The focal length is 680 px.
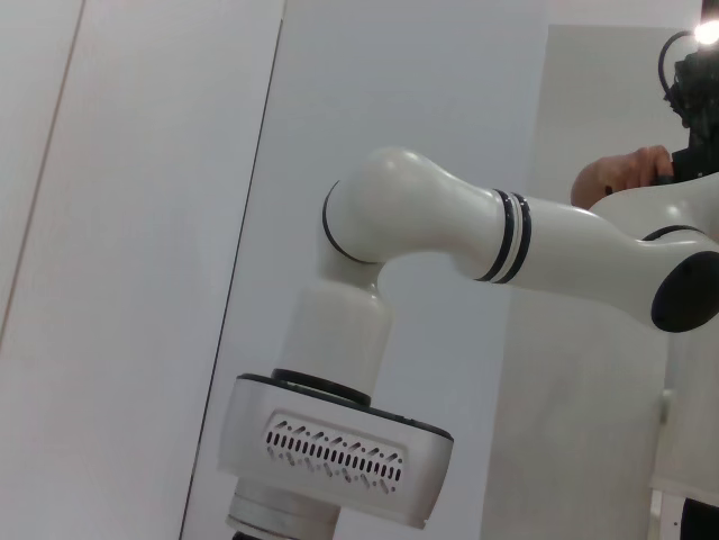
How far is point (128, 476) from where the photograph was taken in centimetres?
78.8

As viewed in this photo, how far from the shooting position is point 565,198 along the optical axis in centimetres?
186.5

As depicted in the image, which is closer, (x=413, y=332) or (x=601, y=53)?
(x=413, y=332)

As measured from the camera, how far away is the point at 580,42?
1.965 metres

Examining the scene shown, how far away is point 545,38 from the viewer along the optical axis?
1002 millimetres

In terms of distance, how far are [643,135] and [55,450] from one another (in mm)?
1691

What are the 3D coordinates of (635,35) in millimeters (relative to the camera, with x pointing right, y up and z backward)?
(792, 666, -1934)

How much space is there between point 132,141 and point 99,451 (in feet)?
1.093

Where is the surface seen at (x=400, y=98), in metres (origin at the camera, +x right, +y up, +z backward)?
(0.071, 0.258, -1.011)

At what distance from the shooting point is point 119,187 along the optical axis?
726mm

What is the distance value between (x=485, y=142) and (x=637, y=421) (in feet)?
3.415

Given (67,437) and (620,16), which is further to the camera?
(620,16)

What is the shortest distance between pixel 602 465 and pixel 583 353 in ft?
0.895

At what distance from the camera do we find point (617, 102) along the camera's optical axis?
6.227ft

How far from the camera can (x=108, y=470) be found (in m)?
0.752

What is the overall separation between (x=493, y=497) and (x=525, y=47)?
1138 millimetres

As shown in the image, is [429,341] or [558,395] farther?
[558,395]

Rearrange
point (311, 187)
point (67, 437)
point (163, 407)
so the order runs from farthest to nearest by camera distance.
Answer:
1. point (311, 187)
2. point (163, 407)
3. point (67, 437)

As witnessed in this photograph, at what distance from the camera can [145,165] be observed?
30.20 inches

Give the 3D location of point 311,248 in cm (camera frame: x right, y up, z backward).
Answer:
(-5.8, 3.6, -98.0)

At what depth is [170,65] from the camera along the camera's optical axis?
79.4cm

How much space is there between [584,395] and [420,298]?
96.4cm

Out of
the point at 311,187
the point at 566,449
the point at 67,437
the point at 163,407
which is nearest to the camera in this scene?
the point at 67,437
